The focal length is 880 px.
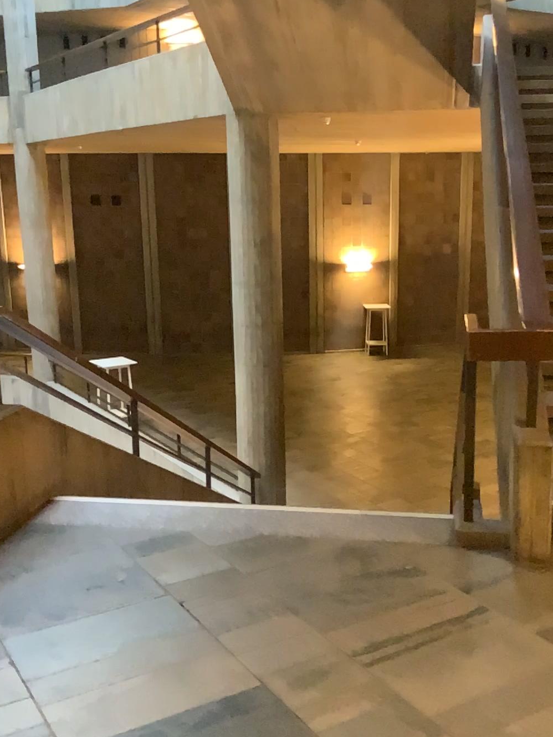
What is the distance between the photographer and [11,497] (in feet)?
12.8

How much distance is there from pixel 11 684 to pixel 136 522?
51.0 inches

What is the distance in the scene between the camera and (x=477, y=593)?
10.5 feet

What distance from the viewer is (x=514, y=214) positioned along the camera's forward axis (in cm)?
398

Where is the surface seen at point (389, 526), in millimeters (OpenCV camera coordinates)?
(500, 698, 3870)

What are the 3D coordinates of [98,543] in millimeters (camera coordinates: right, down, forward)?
(-738, 729, 3718)

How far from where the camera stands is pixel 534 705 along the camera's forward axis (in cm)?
251

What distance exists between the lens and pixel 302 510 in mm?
4132

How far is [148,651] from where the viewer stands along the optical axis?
9.37ft

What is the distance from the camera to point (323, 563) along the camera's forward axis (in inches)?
138

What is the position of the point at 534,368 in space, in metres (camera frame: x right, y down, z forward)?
(1.03, 0.00, 3.46)

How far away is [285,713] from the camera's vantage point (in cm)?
251

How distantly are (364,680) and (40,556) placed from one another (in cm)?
154

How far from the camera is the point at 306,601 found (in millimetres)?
3183
